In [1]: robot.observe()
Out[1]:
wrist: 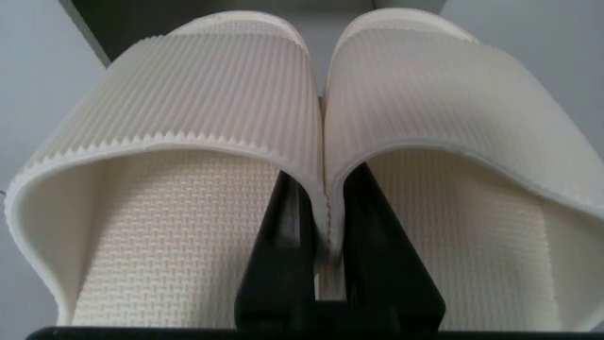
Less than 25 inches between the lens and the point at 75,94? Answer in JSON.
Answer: {"answer": true}
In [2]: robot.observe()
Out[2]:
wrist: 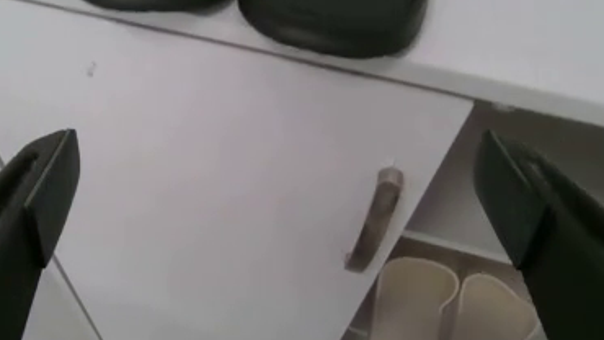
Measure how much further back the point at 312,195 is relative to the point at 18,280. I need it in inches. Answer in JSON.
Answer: {"answer_in": 8.8}
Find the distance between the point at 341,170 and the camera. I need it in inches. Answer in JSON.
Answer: {"answer_in": 11.6}
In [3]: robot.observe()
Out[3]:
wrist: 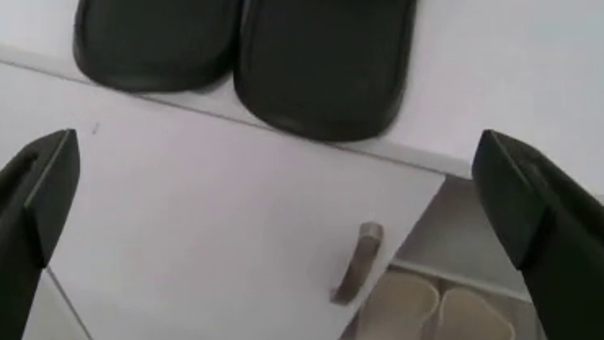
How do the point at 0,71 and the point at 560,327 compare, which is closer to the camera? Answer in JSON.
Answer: {"answer": "point at 560,327"}
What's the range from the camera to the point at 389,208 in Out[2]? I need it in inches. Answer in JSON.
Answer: {"answer_in": 11.8}
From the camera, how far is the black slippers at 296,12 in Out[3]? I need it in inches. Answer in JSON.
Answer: {"answer_in": 10.8}
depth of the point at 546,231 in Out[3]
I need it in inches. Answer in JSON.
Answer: {"answer_in": 4.2}
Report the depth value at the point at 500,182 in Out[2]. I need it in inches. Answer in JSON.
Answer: {"answer_in": 4.8}
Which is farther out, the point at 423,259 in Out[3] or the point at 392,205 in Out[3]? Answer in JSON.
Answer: {"answer": "point at 423,259 in Out[3]"}
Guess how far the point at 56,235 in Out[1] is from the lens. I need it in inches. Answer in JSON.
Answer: {"answer_in": 4.3}
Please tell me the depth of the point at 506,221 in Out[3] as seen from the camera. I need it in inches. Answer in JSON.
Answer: {"answer_in": 4.6}
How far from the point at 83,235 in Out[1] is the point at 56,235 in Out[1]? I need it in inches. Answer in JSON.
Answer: {"answer_in": 0.4}
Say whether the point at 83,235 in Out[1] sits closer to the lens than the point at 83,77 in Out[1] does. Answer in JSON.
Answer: {"answer": true}
